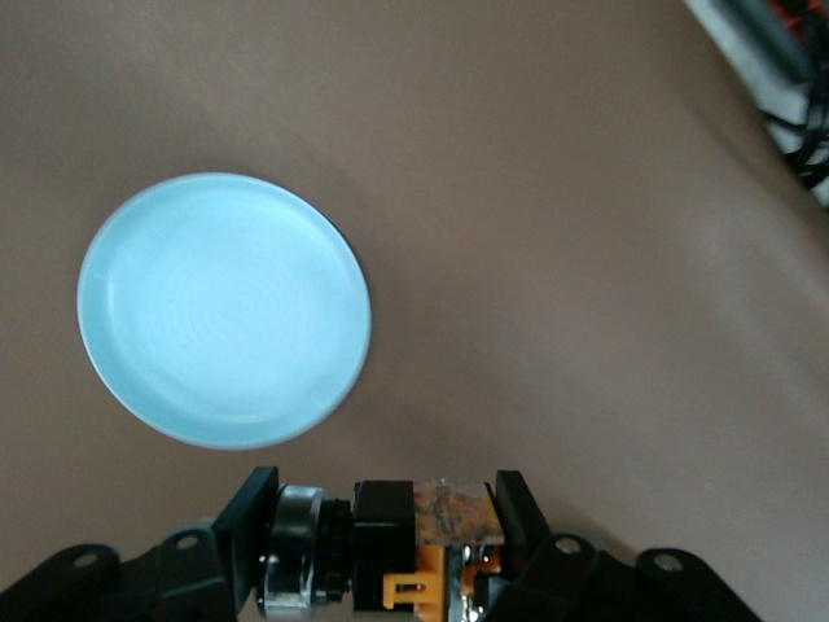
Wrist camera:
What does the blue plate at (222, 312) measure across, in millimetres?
about 185mm
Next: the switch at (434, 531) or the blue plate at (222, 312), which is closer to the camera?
the switch
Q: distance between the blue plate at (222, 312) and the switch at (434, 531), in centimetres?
about 25.7cm
